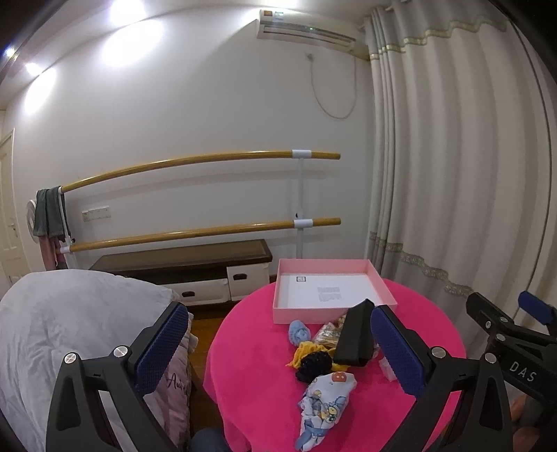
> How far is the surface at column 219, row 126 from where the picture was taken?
142 cm.
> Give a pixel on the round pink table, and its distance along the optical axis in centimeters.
column 265, row 392, 34 cm
